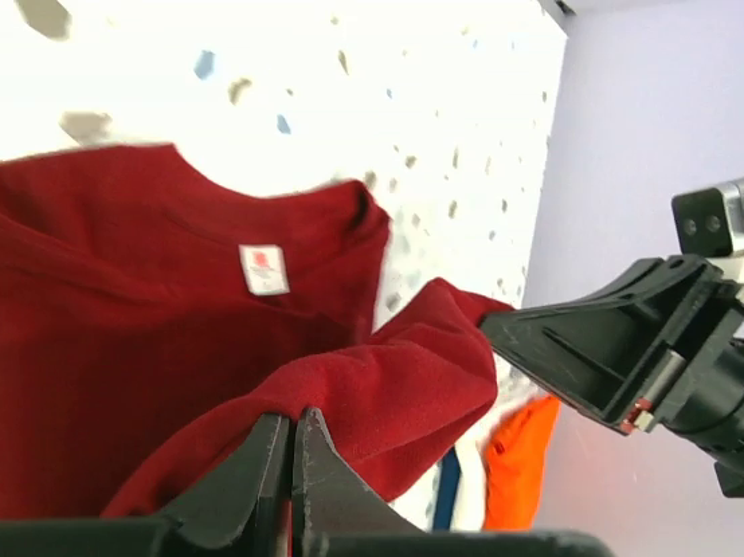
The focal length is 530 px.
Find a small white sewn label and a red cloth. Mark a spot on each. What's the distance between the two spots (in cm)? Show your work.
Small white sewn label: at (265, 274), depth ≈ 28.1 cm
Red cloth: at (121, 338), depth ≈ 22.0 cm
Gap in the image plane ≈ 6.3 cm
Depth gap = 28.1 - 22.0 = 6.1 cm
Total distance = sqrt(gap in the image plane^2 + depth gap^2) = sqrt(6.3^2 + 6.1^2) = 8.8 cm
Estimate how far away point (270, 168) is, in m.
0.277
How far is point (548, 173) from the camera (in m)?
0.682
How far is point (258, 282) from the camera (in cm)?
27.8
